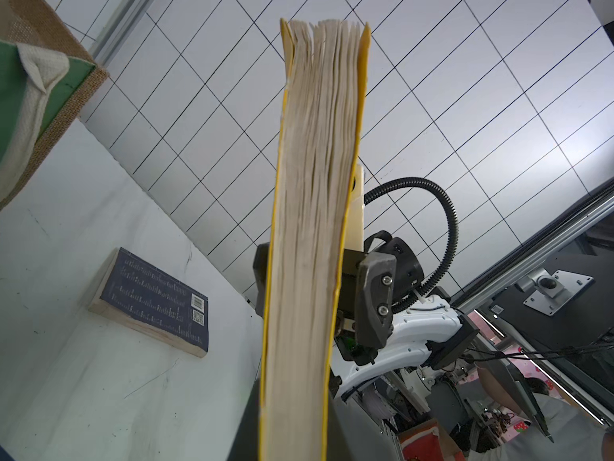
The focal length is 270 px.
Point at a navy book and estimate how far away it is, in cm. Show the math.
Position in the image: (140, 296)
Edge pixels: (104, 278), (207, 326)
Size in pixels = sqrt((207 - 104)**2 + (326 - 278)**2) = 114 px
True size ~ 18.4 cm
Depth = focal length * true size / size in pixels = 270 * 18.4 / 114 = 43.6 cm
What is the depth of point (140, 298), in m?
0.41
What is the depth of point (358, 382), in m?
0.47
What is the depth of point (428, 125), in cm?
61.7
